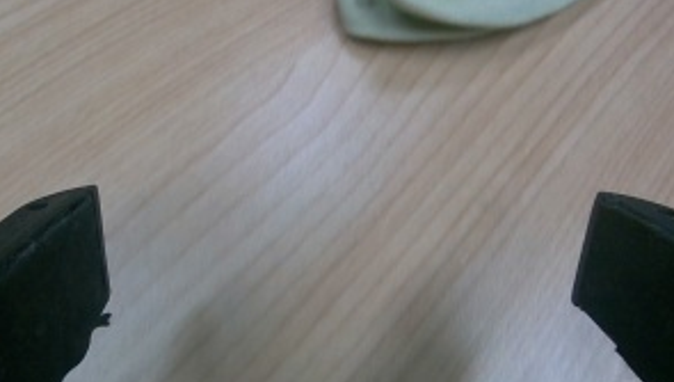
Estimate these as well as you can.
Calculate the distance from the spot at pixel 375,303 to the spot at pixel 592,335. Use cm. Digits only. 5
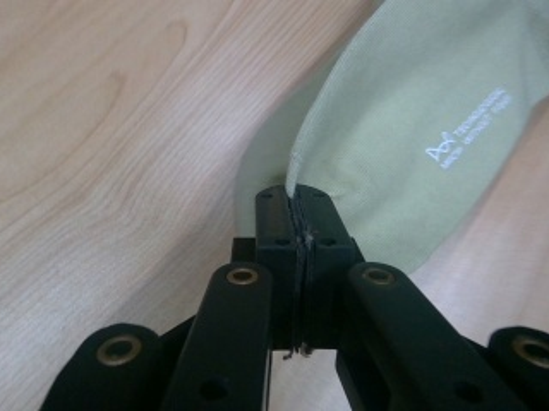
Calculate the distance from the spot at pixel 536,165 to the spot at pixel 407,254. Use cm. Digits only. 9
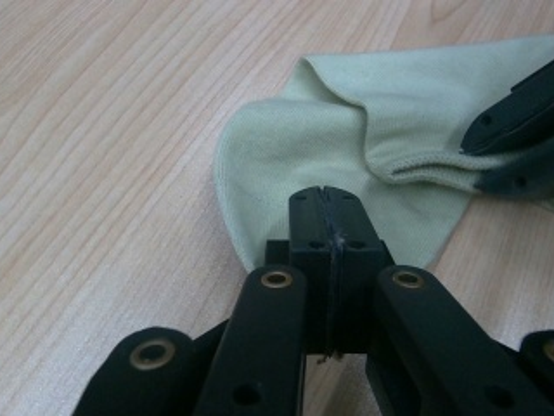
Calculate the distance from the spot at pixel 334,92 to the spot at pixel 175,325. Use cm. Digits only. 8
